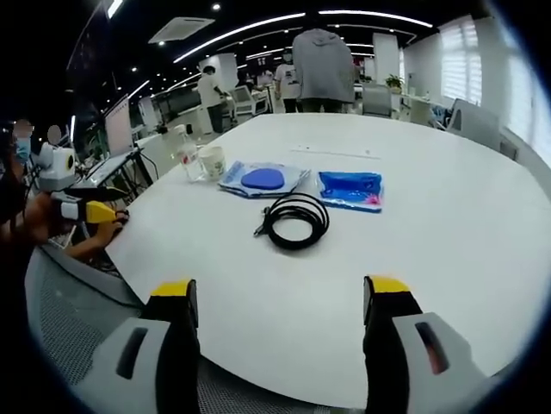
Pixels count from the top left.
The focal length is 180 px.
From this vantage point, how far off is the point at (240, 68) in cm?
About 451.4 cm
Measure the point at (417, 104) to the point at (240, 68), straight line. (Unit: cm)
About 505.6 cm
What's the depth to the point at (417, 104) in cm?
About 193.1 cm
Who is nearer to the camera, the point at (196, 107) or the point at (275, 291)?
The point at (275, 291)
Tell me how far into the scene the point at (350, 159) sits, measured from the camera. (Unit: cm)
About 48.8 cm
